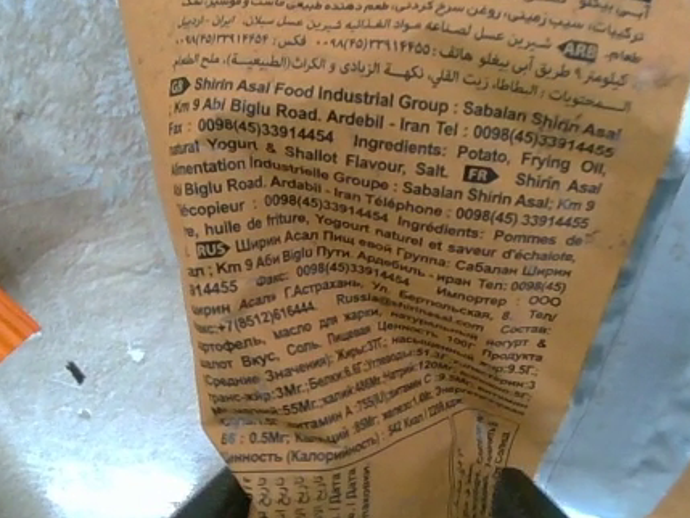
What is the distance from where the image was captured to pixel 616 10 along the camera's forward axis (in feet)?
0.27

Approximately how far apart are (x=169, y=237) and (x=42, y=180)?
22mm

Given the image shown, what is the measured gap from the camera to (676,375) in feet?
0.34

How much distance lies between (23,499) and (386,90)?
105 millimetres

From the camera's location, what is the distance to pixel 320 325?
0.09m

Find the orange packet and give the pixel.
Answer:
(406, 226)

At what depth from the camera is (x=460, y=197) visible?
3.44 inches

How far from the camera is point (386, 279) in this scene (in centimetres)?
9.2

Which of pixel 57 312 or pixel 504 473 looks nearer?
pixel 504 473

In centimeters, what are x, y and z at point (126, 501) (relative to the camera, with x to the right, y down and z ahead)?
(-4.3, 4.8, 12.4)

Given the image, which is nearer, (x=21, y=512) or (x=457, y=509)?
(x=457, y=509)

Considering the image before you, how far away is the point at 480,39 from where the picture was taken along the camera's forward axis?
0.274ft

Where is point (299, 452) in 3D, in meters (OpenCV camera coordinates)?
(-0.006, 0.028, 0.089)

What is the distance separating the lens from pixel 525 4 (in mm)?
83

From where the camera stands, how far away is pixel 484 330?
0.314 feet

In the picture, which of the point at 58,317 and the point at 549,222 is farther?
the point at 58,317

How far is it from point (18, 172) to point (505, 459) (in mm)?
95

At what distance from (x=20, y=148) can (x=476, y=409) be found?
0.283 ft
